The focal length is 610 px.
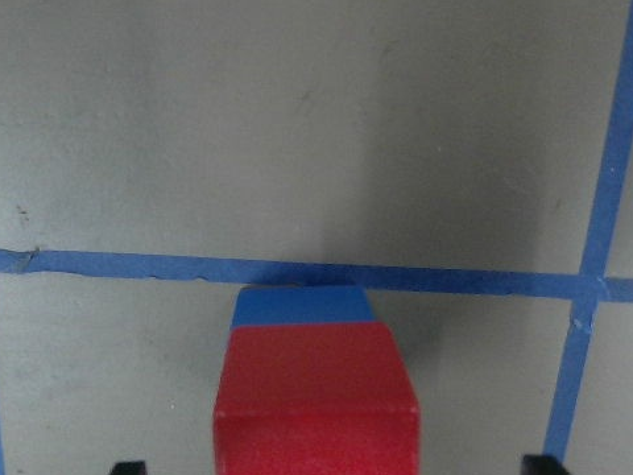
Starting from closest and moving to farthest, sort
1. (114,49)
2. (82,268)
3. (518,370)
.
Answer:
(114,49) < (82,268) < (518,370)

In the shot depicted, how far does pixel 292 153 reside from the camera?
8.76 inches

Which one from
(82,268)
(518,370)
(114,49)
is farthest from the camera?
(518,370)

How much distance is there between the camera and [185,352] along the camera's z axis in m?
0.242

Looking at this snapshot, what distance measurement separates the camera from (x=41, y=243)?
22.7 cm

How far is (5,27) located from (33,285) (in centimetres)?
9.4

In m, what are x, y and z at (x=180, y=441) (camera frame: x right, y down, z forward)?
(-0.057, 0.085, 0.253)

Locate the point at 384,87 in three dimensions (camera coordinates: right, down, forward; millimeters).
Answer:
(24, -52, 218)

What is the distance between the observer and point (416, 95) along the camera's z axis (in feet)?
0.719

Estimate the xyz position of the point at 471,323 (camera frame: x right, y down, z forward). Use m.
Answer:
(0.061, 0.034, 0.244)

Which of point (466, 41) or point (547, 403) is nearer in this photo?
point (466, 41)

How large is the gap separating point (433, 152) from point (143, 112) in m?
0.105

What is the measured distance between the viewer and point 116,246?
0.228 meters

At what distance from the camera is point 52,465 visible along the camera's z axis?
9.95 inches

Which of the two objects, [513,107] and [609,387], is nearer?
[513,107]

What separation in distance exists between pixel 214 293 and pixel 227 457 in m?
0.098

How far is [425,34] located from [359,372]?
120mm

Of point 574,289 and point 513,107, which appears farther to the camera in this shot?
point 574,289

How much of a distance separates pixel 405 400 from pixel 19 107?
0.545 feet

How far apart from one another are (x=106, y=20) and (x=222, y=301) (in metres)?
0.109

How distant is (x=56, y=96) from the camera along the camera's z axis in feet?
0.698

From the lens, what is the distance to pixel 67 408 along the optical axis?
246 mm

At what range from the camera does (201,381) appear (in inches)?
9.67
